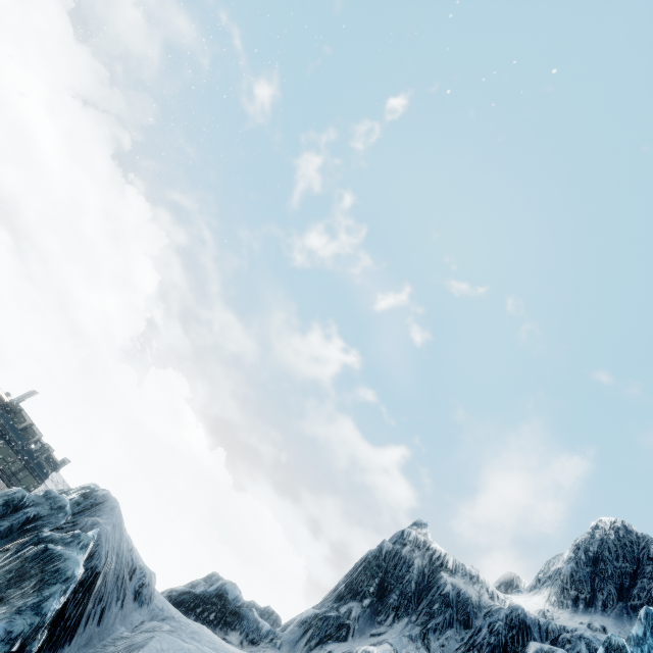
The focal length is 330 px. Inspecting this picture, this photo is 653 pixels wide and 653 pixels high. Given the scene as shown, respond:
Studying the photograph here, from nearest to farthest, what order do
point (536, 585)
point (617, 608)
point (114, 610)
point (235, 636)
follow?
point (114, 610) → point (235, 636) → point (617, 608) → point (536, 585)

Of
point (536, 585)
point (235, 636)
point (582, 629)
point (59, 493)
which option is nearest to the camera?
point (59, 493)

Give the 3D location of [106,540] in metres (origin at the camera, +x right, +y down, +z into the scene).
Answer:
(-5.38, 5.23, 8.00)

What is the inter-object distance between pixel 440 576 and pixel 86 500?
2084cm

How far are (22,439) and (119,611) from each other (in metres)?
32.3

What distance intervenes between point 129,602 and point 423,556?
762 inches

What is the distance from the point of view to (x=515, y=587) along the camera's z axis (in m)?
30.4

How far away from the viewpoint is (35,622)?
16.4 ft

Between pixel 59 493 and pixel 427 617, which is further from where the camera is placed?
pixel 427 617

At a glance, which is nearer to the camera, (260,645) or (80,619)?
(80,619)

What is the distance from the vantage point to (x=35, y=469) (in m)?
31.7

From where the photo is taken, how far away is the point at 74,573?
5.90m

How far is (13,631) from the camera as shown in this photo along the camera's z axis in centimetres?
477

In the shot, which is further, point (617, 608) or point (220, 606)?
point (617, 608)

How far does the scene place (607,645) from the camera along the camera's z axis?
742 centimetres

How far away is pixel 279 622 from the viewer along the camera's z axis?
116 ft

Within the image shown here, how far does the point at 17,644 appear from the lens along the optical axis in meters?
4.78

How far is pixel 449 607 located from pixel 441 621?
1024 millimetres

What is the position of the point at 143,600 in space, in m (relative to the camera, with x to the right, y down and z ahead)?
(-5.57, 8.34, 9.94)

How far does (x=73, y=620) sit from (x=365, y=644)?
14.9 m

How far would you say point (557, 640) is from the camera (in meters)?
15.3

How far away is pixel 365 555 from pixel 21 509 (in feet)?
72.3

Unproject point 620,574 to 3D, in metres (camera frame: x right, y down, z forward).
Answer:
(19.24, 16.24, 21.34)
